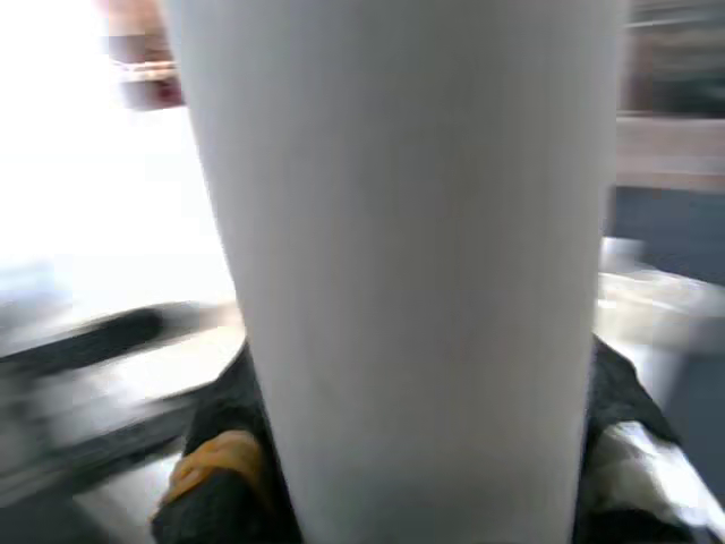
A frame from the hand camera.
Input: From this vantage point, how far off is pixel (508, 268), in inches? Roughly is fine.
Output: about 2 in
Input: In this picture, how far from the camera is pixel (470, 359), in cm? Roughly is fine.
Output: about 5 cm
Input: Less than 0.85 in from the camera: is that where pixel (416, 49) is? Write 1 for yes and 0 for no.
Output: 0
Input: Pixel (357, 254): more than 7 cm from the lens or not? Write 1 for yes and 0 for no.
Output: 0
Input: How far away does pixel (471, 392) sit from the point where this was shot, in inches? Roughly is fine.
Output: about 2 in
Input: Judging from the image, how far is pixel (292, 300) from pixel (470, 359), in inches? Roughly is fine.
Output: about 1 in
